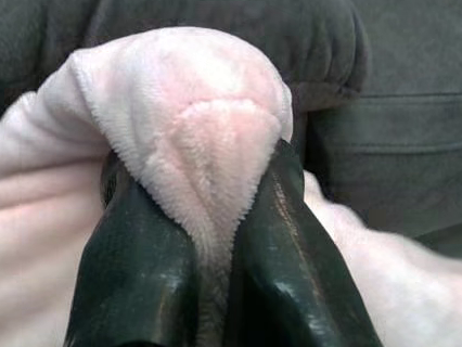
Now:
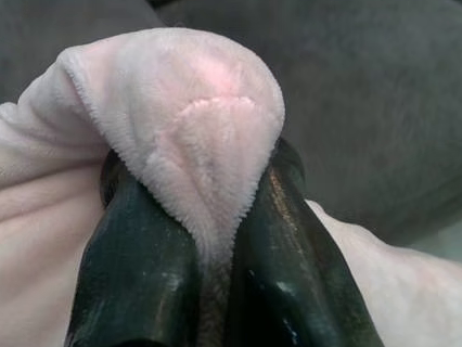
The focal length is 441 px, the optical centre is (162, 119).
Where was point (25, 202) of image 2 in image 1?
moved
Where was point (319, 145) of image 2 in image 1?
[406, 1]
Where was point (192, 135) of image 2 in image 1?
moved
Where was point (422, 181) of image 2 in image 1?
out of view
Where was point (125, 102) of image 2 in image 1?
moved
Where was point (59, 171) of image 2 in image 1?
moved
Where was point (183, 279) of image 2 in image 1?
on the gripper
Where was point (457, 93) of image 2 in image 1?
out of view
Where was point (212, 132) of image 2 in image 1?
moved
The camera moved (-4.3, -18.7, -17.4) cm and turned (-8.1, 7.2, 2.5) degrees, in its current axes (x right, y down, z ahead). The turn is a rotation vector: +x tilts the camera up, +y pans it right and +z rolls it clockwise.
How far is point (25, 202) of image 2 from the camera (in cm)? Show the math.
Same point in image 1: it moved, so can't triangulate
Depth ~ 11.1 cm
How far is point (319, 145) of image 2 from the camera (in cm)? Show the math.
Same point in image 1: (406, 1)
Lens distortion: small
Corrected for the turn = (406, 1) rotated by (8.1, -7.2, -2.5) degrees = (341, -69)
Disparity in y = -69 - 145 = -214 px
Pixels from centre = -69 - 119 = -188 px
Depth = (focal length * move down - pixels from centre * move ahead) / disparity = (441 * (-18.7) - (-188) * (-17.4)) / (-214) = (-8246.7 - 3271.2) / (-214) = -11517.9 / (-214) = 53.8 cm
